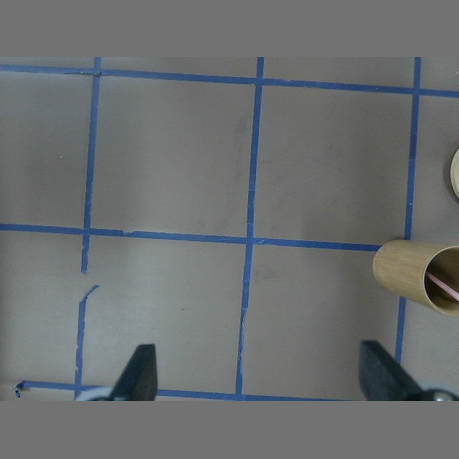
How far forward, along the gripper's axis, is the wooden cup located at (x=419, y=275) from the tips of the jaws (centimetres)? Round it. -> 22 cm.
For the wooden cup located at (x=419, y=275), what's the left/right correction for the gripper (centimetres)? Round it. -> Right 20 cm.
